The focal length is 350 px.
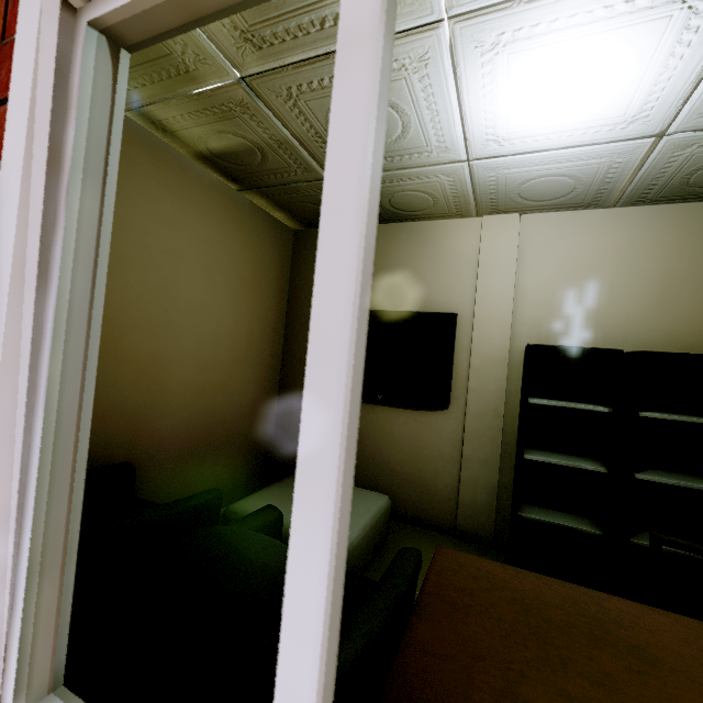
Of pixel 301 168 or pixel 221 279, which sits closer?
pixel 301 168

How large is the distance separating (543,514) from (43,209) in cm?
309

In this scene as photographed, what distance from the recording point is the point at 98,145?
62 centimetres

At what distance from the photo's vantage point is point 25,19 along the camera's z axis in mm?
592

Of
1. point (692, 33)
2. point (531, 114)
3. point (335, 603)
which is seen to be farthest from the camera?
point (531, 114)

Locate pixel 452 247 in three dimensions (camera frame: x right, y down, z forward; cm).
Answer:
(91, -94, 318)

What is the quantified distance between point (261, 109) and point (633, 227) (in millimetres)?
2758

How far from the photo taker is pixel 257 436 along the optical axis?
355 cm

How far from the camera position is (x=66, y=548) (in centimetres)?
62

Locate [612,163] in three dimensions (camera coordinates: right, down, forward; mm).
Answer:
(1606, -1160, 2164)

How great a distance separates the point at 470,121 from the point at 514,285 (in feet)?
4.69

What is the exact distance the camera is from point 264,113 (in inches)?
79.0

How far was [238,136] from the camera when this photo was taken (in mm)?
2250

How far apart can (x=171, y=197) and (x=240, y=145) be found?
0.60 meters

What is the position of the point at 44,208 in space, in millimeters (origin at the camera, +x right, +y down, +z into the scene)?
(-505, -236, 578)

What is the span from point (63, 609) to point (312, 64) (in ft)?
6.86

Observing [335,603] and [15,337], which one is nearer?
[335,603]

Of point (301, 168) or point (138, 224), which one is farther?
point (301, 168)

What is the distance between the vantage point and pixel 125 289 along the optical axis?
7.26 ft

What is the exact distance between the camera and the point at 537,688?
29.3 inches

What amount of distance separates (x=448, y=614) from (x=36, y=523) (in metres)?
0.95

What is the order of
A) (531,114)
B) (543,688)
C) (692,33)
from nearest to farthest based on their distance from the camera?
(543,688)
(692,33)
(531,114)

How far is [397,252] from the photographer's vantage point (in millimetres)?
3381
